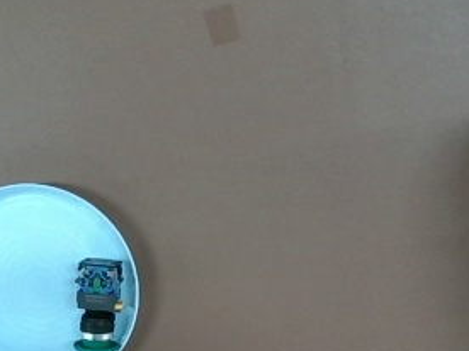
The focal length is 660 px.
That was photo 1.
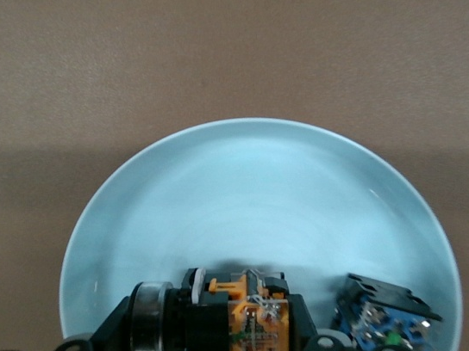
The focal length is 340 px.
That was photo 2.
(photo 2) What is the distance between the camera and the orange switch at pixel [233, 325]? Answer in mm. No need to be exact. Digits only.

130

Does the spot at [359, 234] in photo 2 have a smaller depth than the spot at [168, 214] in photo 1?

Yes

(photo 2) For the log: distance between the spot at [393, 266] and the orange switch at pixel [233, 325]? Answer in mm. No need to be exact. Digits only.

79

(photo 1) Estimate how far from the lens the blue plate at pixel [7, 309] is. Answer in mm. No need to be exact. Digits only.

572

